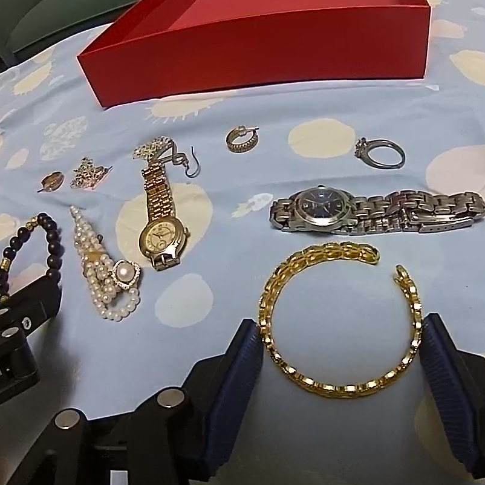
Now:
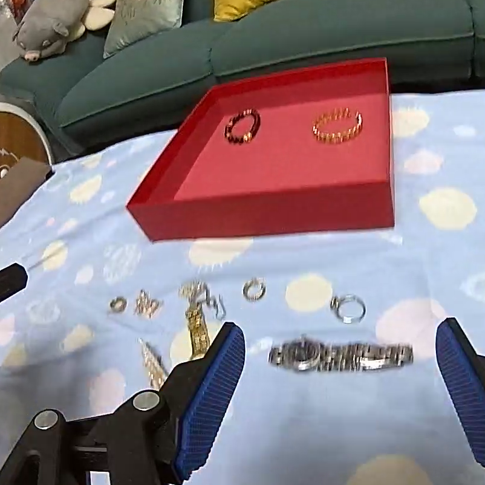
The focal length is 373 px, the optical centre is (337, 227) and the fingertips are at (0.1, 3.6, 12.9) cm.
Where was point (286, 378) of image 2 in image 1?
[299, 243]
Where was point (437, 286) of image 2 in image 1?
out of view
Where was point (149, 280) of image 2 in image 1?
[95, 146]
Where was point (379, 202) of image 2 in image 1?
[411, 39]
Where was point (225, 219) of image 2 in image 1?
[201, 65]
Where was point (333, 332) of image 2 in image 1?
[364, 180]
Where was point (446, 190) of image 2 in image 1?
[477, 52]
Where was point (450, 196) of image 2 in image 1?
[483, 58]
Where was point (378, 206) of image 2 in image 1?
[409, 45]
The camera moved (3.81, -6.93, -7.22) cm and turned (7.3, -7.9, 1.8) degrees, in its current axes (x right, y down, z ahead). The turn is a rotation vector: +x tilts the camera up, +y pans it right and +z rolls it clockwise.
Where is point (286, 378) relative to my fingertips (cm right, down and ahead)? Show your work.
In image 1: (299, 243)
Lens distortion: too large to triangulate
Estimated depth ≈ 22.1 cm
Right of the camera ≈ -3.3 cm
Down from the camera ≈ 9.6 cm
From the fingertips = (right, down, depth) − fingertips = (-3.3, 9.6, 22.1) − (0.1, 3.6, 12.9) = (-3.4, 6.0, 9.2) cm
Between the fingers? no
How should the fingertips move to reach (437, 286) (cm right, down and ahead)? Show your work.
In image 1: out of view, so can't triangulate
Estimated depth ≈ 24.5 cm
Right of the camera ≈ 6.8 cm
Down from the camera ≈ 4.1 cm
From the fingertips = (right, down, depth) − fingertips = (6.8, 4.1, 24.5) − (0.1, 3.6, 12.9) = (6.7, 0.5, 11.6) cm
Between the fingers? no
